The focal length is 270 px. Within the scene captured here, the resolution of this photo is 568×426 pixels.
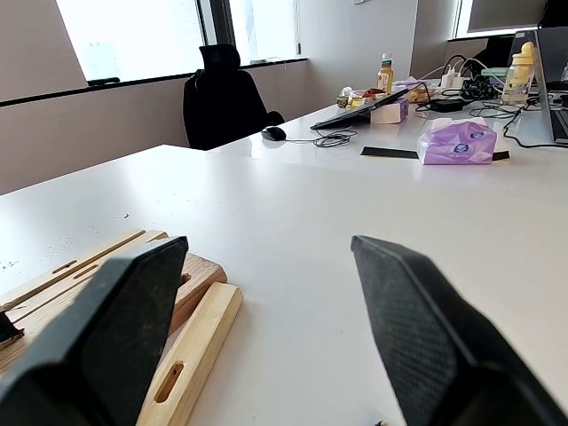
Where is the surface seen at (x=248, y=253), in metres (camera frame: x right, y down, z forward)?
(-0.039, 0.034, 0.372)

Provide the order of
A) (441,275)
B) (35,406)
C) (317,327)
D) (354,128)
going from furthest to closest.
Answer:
(354,128)
(317,327)
(441,275)
(35,406)

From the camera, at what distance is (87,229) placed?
49.2cm

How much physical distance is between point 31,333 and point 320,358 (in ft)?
0.92

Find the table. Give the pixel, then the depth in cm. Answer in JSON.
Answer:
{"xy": [310, 194], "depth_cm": 50.8}

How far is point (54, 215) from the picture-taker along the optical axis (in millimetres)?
559

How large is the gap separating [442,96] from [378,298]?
1.31 meters

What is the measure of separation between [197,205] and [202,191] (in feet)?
0.23

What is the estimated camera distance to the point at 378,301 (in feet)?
0.28

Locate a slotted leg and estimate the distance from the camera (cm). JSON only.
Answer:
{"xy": [192, 351], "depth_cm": 22.3}

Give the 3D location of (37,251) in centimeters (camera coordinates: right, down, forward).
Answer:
(-39.2, 3.8, 44.2)

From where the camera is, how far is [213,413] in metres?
0.20

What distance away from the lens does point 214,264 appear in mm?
316

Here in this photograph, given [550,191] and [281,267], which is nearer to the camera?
[281,267]

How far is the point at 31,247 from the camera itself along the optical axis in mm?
456

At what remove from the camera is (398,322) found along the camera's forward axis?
0.237 feet

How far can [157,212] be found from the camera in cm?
51.9

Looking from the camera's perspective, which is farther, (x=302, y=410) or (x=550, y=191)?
(x=550, y=191)

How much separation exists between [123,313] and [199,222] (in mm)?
416
